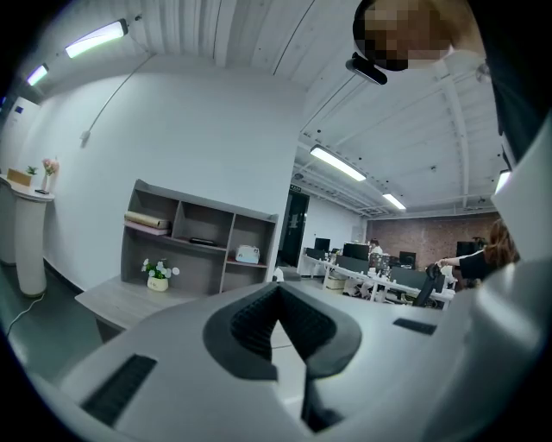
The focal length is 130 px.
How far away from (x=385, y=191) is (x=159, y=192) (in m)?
4.612

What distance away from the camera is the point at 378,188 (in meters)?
2.945

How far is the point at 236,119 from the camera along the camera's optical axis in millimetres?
825

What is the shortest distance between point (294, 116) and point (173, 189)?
1.195 metres

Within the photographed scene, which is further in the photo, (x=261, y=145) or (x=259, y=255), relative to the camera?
(x=261, y=145)

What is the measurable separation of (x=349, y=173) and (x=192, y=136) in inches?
92.18

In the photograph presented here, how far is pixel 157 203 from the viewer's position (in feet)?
2.032

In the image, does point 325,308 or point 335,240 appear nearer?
point 325,308

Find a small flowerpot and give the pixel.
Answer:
(157, 277)

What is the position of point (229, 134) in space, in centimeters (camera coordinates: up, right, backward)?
(62.8, -33.8, -80.7)

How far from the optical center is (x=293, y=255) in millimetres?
4285

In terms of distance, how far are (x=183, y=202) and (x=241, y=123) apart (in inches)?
28.26

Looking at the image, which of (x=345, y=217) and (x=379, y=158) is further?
(x=345, y=217)

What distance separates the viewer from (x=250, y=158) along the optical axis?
863 mm

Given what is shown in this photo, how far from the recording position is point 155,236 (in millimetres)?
622

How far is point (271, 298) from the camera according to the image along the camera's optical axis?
0.096 metres

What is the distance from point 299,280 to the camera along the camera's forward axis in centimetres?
365.8

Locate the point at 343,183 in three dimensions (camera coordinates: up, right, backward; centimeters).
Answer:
(108.1, 190.8, -339.9)
